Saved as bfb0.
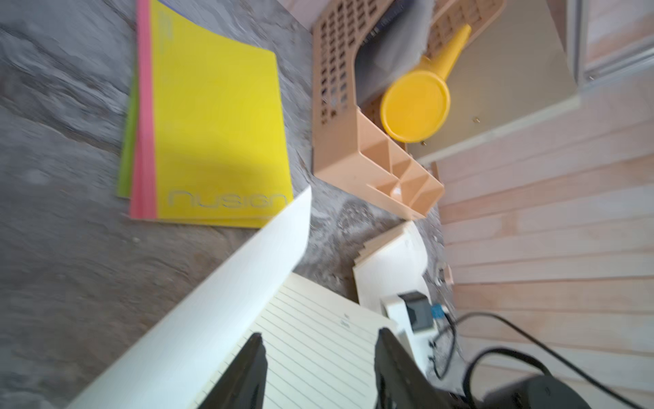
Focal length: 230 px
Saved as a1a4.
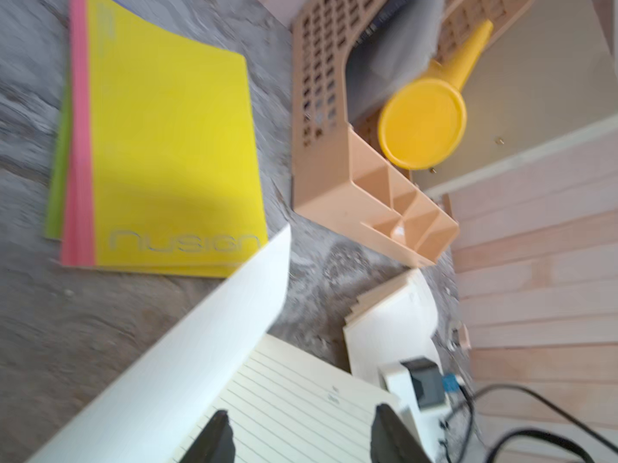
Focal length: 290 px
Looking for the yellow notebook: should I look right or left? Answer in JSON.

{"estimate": "left"}

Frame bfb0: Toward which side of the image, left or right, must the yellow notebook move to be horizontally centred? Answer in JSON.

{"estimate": "right"}

